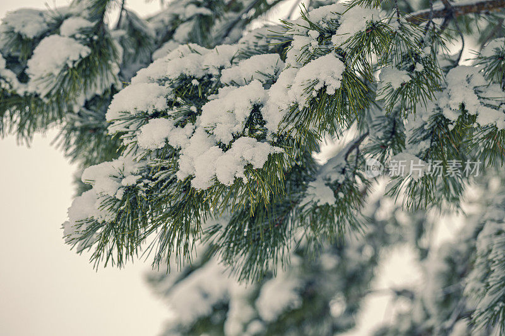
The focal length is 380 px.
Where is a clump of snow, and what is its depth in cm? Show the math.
Pixel: (219, 160)
Endpoints: (179, 165), (280, 150)
Size in pixels = √((280 - 179)² + (165 - 150)²) = 102 px
Real size ≈ 15.0 cm
Distance from the camera = focal length · real size / size in pixels = 380 · 15.0 / 102 = 55.9 cm
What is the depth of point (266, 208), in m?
0.75
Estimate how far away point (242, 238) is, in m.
0.75
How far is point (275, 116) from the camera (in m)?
0.57
